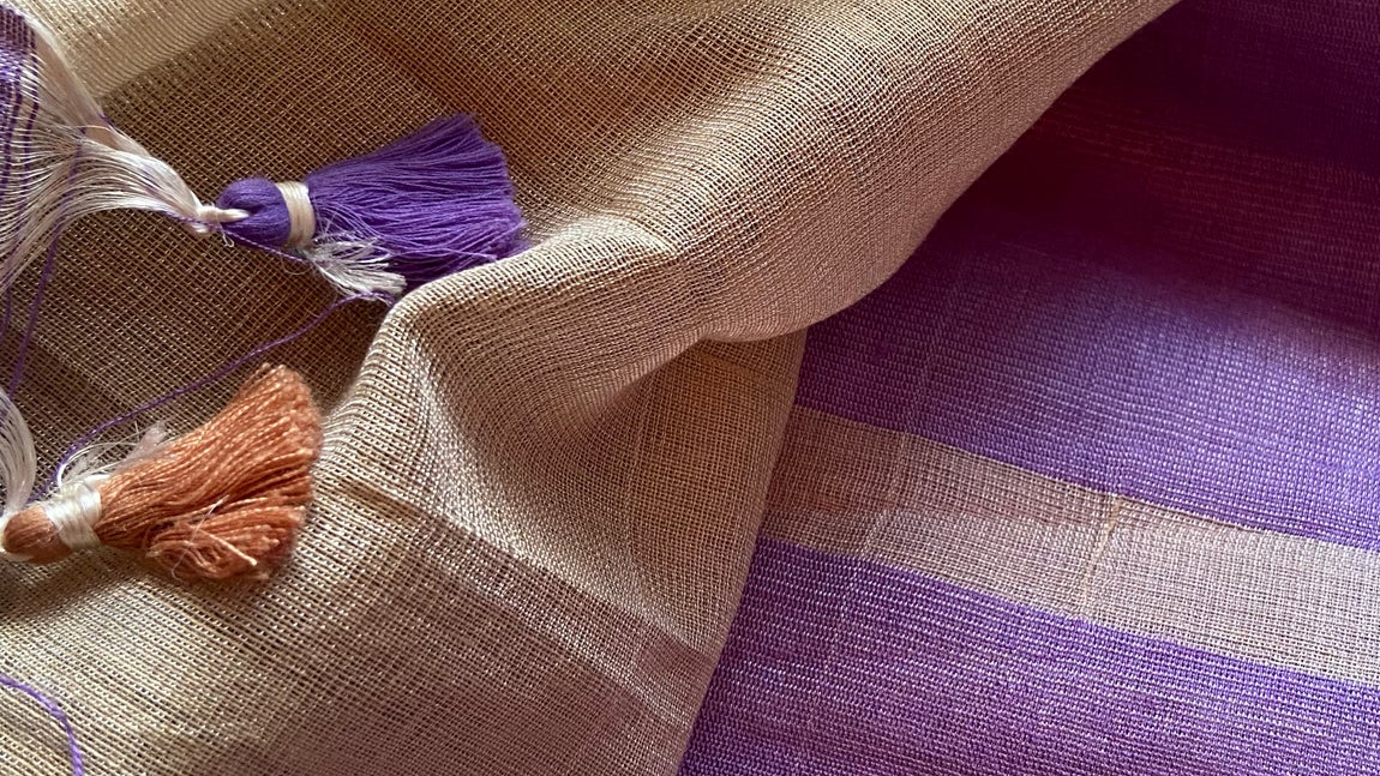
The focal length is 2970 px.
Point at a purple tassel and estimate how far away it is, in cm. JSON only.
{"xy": [389, 211], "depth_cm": 30.8}
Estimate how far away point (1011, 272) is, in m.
0.37
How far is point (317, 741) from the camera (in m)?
0.29
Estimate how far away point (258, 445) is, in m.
0.29
